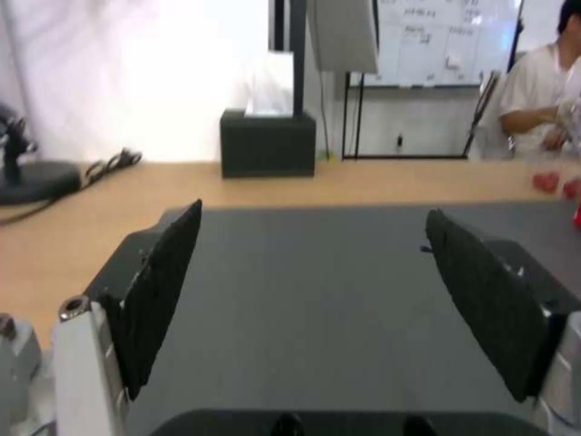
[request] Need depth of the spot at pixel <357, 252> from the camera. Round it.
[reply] about 39cm
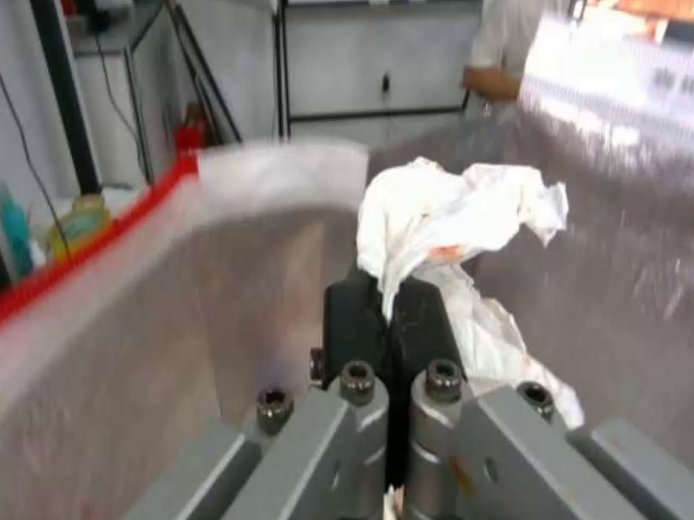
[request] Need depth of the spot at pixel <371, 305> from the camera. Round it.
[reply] about 12cm
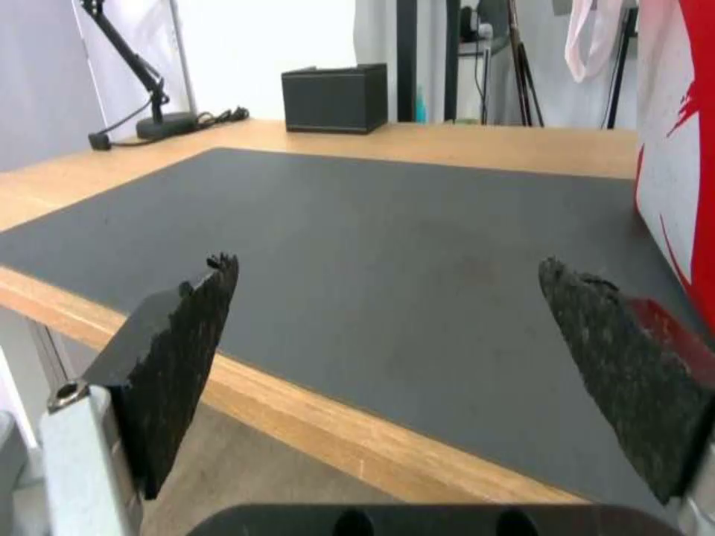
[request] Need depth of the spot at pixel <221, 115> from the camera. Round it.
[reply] about 95cm
